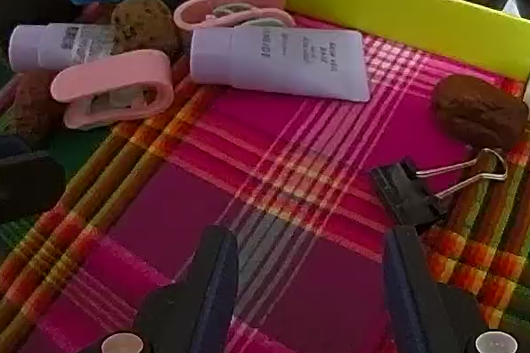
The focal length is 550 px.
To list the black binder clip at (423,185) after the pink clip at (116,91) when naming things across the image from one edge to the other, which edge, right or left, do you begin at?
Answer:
left
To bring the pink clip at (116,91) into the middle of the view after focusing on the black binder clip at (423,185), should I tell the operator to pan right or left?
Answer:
left
